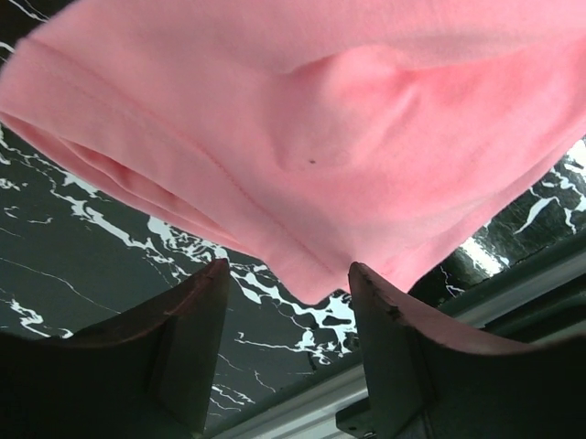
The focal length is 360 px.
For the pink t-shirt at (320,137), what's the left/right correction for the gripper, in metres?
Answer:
Right by 0.011 metres.
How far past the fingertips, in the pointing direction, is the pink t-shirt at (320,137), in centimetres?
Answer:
Around 2.3 centimetres.
